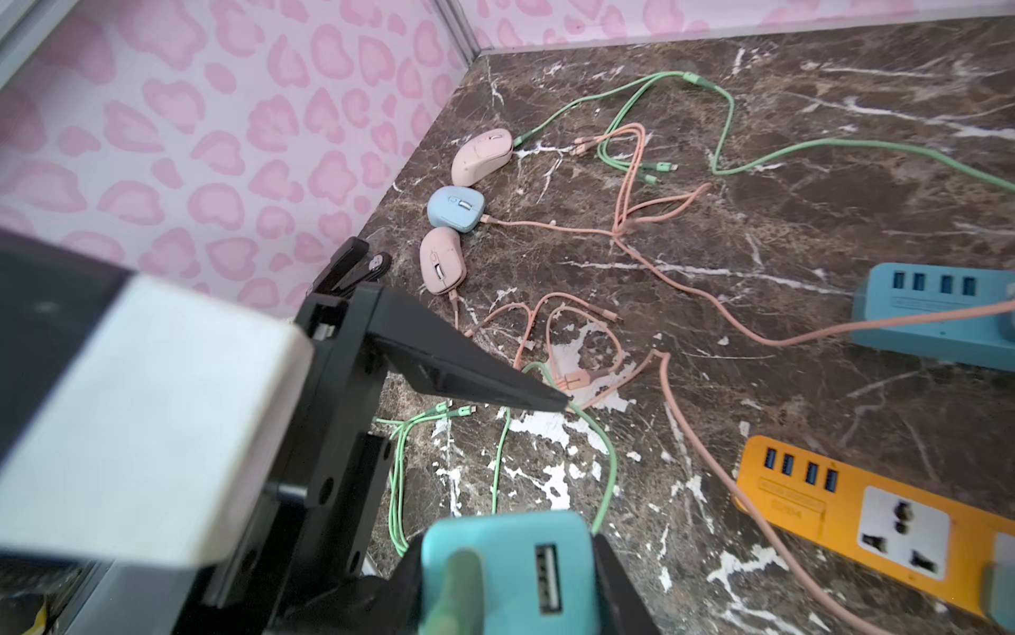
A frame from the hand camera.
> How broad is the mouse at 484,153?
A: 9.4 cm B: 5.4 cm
B
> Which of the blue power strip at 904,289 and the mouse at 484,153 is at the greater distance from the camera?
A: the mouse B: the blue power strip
A
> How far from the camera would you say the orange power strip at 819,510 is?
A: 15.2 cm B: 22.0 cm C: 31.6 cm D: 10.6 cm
B
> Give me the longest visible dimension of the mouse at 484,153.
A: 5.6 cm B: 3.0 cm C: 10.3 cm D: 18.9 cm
C
